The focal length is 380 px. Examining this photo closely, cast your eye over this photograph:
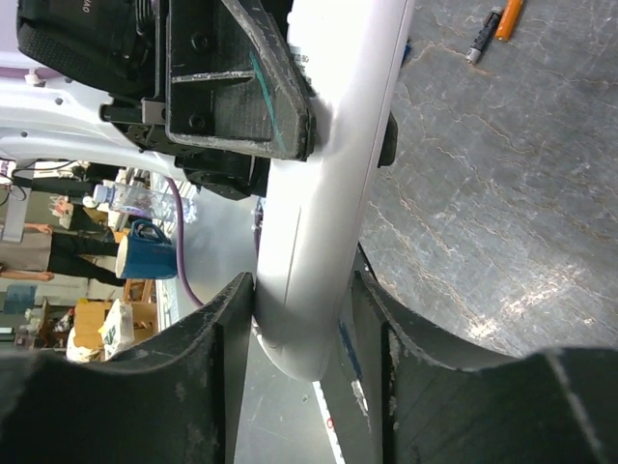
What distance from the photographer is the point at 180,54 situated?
0.143m

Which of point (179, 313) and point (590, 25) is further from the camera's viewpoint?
point (179, 313)

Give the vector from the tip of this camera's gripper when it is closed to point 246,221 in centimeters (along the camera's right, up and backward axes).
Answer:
(-9.2, 3.5, -43.9)

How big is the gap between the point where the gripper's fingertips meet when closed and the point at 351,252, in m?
0.039

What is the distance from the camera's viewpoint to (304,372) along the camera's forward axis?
5.27 inches

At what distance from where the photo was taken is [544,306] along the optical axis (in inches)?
9.44

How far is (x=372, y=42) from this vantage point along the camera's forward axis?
91 millimetres

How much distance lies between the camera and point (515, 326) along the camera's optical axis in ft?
0.827

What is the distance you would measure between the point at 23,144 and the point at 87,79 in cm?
20.4

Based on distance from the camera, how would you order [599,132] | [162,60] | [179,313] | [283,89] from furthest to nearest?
[179,313], [599,132], [162,60], [283,89]

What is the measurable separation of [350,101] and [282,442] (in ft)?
1.402

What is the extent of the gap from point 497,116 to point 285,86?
248 millimetres

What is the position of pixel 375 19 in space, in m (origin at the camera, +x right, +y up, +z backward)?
(0.016, 0.051, -0.089)

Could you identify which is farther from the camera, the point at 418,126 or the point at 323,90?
the point at 418,126

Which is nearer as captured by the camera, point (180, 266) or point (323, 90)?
point (323, 90)

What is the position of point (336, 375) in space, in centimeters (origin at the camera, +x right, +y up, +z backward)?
(2.9, -14.2, -37.4)

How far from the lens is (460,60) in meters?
0.323

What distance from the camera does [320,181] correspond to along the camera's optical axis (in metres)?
0.105

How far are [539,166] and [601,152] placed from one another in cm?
3.5

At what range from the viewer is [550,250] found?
0.242 m

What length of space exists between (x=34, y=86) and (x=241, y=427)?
0.443 m

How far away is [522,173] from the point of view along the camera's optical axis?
10.43 inches

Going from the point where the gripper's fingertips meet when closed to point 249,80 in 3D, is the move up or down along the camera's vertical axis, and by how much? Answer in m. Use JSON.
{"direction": "up", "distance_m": 0.066}

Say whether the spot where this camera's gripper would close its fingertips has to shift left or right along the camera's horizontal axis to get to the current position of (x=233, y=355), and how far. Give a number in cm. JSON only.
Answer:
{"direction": "left", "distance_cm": 1.7}

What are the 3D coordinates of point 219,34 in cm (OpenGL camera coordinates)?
(-3.3, 7.5, -14.2)

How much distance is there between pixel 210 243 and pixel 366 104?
0.624 metres

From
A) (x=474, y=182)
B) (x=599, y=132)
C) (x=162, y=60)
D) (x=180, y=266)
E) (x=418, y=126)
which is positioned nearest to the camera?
(x=162, y=60)
